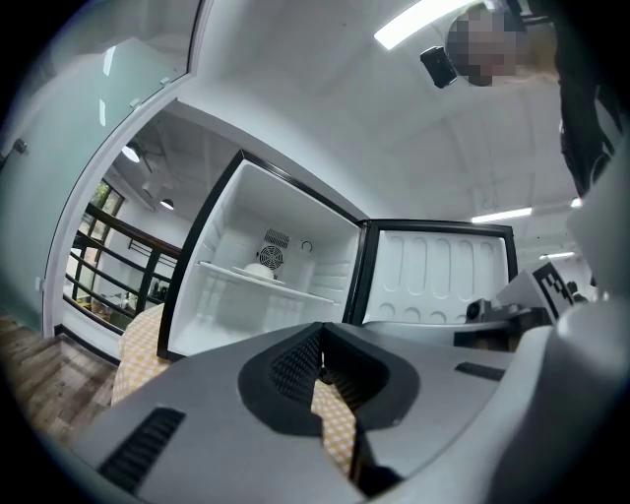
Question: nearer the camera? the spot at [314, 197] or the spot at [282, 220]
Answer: The spot at [314, 197].

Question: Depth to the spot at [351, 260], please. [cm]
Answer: 43.5 centimeters.

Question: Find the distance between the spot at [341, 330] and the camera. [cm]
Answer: 9.3 centimeters.

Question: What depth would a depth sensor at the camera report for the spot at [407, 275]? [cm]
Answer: 33.9 centimeters.

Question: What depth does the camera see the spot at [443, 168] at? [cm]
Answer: 215.9 centimeters.

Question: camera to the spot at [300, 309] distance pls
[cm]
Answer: 54.9 centimeters.

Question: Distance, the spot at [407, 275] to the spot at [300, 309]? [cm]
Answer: 39.4 centimeters.

